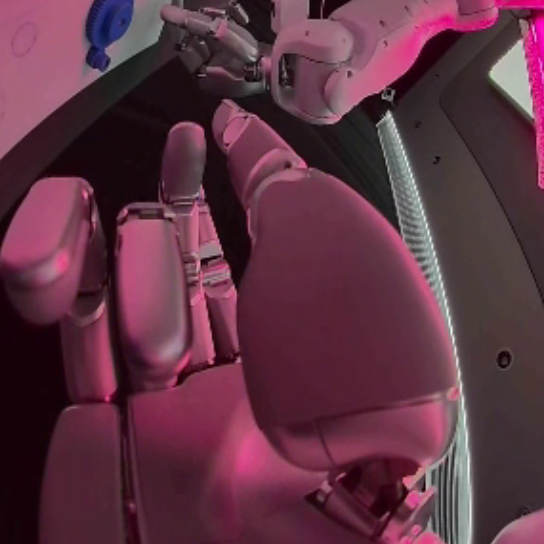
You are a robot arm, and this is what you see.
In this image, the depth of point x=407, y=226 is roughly 1925 mm.
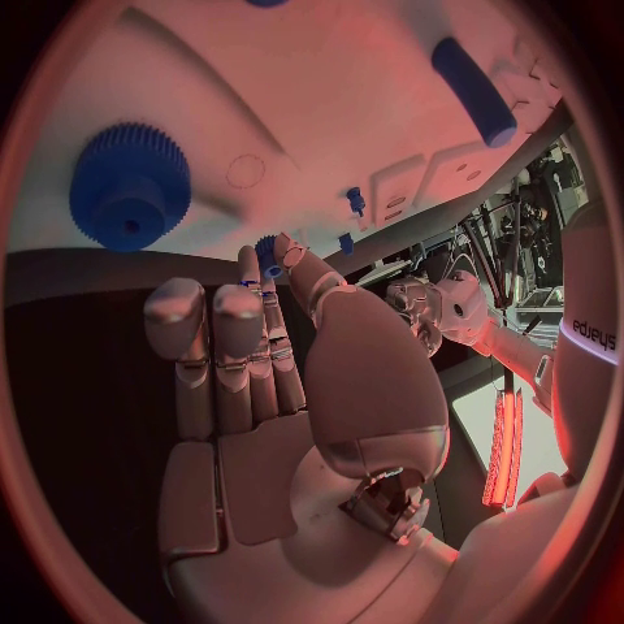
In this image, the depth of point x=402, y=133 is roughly 85 mm.
